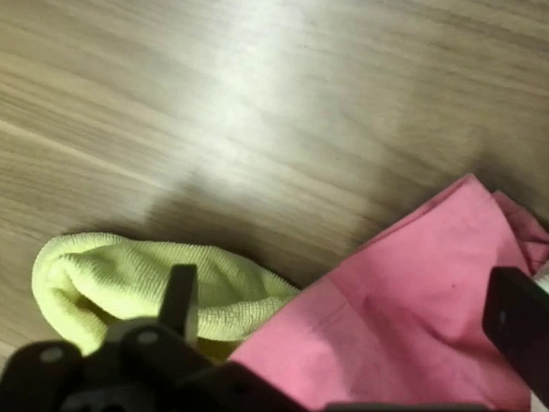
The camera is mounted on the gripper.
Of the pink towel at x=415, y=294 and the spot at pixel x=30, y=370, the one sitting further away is the pink towel at x=415, y=294.
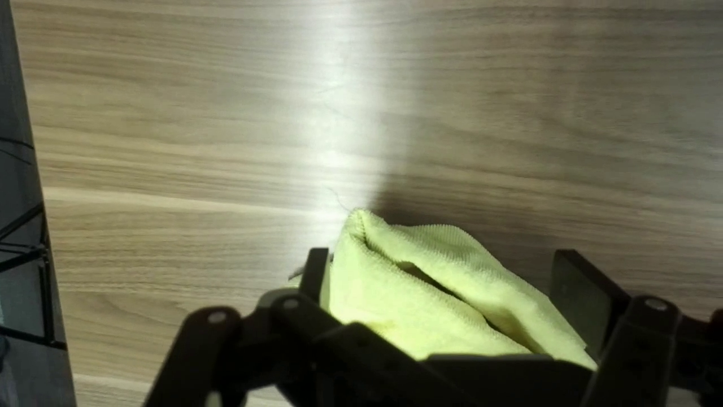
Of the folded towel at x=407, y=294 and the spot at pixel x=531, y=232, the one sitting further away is the spot at pixel x=531, y=232.
